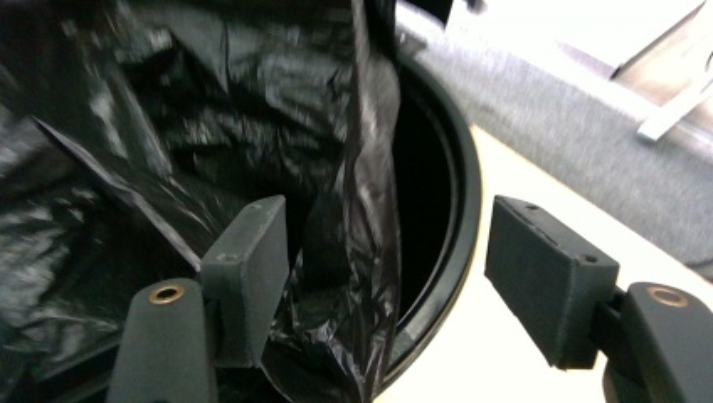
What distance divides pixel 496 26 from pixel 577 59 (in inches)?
16.27

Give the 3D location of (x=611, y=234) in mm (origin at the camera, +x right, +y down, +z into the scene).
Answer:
(317, 42, 451)

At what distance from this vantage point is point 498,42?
67.49 inches

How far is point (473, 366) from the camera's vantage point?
0.37m

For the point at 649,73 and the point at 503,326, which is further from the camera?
the point at 649,73

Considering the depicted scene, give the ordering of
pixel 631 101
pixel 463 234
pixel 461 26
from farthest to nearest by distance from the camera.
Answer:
1. pixel 461 26
2. pixel 631 101
3. pixel 463 234

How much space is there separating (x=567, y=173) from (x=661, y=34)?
36.45 inches

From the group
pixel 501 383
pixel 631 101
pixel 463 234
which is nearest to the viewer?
pixel 463 234

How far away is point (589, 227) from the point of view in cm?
45.7

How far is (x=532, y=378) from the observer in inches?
14.25

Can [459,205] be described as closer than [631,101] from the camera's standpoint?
Yes

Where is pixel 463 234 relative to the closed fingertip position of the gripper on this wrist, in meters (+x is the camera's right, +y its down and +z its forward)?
(0.039, 0.008, 0.049)

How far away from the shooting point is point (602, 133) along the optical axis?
4.574 feet

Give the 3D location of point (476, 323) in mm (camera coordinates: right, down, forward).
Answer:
(130, 132, 392)

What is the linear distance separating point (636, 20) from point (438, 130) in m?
2.01

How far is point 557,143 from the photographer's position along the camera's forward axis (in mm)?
1368

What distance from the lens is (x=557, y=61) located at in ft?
5.36

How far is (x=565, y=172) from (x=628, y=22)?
89.1cm

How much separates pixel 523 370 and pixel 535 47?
172.4 cm

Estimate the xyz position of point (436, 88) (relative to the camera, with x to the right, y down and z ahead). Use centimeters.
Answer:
(4.4, -6.2, 20.1)

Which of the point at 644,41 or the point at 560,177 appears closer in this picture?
the point at 560,177

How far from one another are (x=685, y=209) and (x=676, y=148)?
281 millimetres

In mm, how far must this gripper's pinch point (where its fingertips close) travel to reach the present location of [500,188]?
422

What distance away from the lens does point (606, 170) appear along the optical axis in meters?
1.30

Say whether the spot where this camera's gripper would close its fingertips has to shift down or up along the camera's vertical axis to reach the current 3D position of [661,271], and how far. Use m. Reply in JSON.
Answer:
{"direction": "down", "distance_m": 0.076}

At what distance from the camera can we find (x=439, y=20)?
1433 mm
